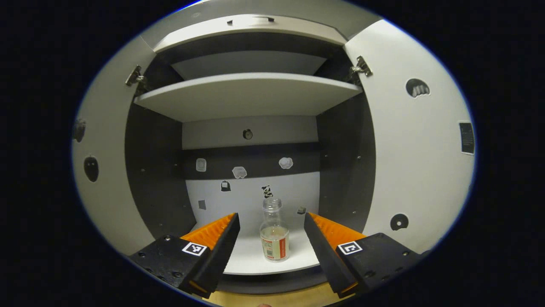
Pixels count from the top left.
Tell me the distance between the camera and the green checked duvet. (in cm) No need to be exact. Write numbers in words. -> not found
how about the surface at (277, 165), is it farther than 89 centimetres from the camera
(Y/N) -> N
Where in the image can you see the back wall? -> (255, 196)
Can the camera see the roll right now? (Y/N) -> N
